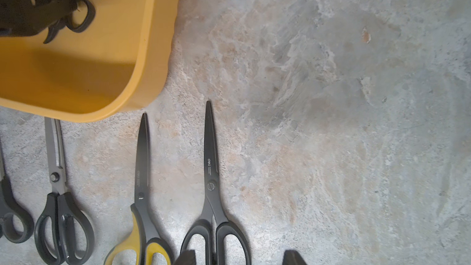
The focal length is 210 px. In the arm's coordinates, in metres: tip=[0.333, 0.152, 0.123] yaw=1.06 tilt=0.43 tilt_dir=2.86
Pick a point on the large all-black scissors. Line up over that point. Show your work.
Large all-black scissors: pixel (201, 228)
Spot straight below the gripper: (251, 189)
Offset right in the image ≈ -0.049 m
Offset up in the image ≈ -0.035 m
Image right, in the arm's axes = (cos(yaw), sin(yaw)) = (cos(1.06), sin(1.06)) = (0.489, 0.872)
Image up, in the arm's axes = (-sin(yaw), cos(yaw)) = (-0.872, 0.489)
Move = offset right × image right + offset up × image up = -0.049 × (0.489, 0.872) + (-0.035) × (-0.872, 0.489) = (0.007, -0.060) m
Target = tip + move = (0.333, 0.152) + (0.007, -0.060) = (0.340, 0.092) m
Length of the move = √(0.007² + (-0.060)²) = 0.060 m
Lined up already (within 0.02 m)? 0.060 ≥ 0.02, so no
